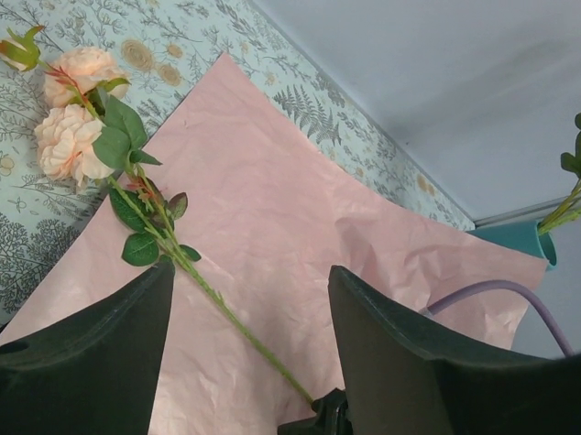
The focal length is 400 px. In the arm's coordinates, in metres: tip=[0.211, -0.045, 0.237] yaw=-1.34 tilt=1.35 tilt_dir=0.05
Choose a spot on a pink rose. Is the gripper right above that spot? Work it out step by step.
Pink rose: pixel (69, 130)
Where the gripper would land: (74, 335)
Offset right in the picture ~ -0.045 m
Offset up in the picture ~ 0.149 m
Picture right, in the arm's axes = (cos(yaw), sin(yaw)) = (cos(-1.34), sin(-1.34)) = (0.229, -0.973)
Picture up, in the arm's axes = (-sin(yaw), cos(yaw)) = (0.973, 0.229)
Move = offset right * picture right + offset up * picture up = -0.045 * (0.229, -0.973) + 0.149 * (0.973, 0.229) = (0.135, 0.078) m
Goal = tip + move = (0.211, -0.045) + (0.135, 0.078) = (0.346, 0.033) m
Distance to move = sqrt(0.135**2 + 0.078**2) = 0.156 m
Lined up (within 0.02 m)? 0.156 >= 0.02, so no
